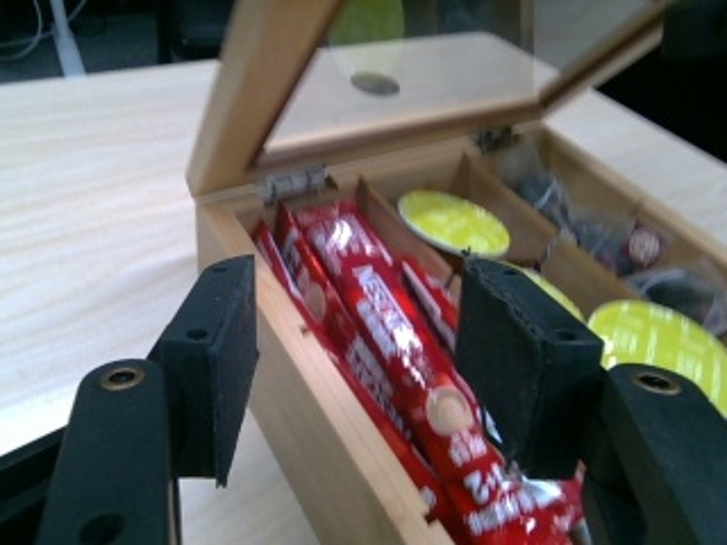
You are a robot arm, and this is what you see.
Input: distance camera the spot at 291,482
(in cm) Format: JSON
Output: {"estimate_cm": 20.3}
Input: i need the depth for the red sachets at 394,341
(in cm) Format: JSON
Output: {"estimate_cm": 17.0}
Input: I'd like to know the distance between the spot at 332,189 and the red sachets at 394,341. (in cm) Format: JSON
Output: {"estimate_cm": 9.4}
Input: dist the spot at 382,412 to the spot at 637,321 (cm)? Format: JSON
Output: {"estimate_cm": 10.9}
Input: Along the optical axis, what's the offset from the spot at 637,321 to the spot at 332,189 (cm)? Format: JSON
Output: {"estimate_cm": 3.2}
